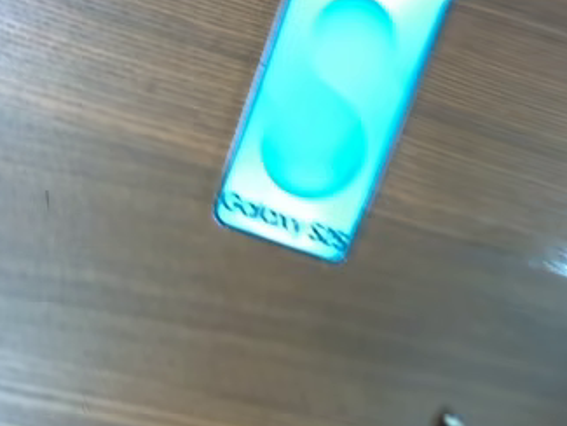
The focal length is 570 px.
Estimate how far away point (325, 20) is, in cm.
25.5
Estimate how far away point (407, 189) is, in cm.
28.9
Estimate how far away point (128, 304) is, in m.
0.287
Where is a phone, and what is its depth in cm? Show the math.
Location: (353, 34)
Edge pixels: (259, 67), (401, 122)
Apparent size = √((401 - 259)² + (122 - 67)²) = 152 px
Real size ≈ 7.2 cm
Depth = focal length × real size / apparent size = 570 × 7.2 / 152 = 27.0 cm
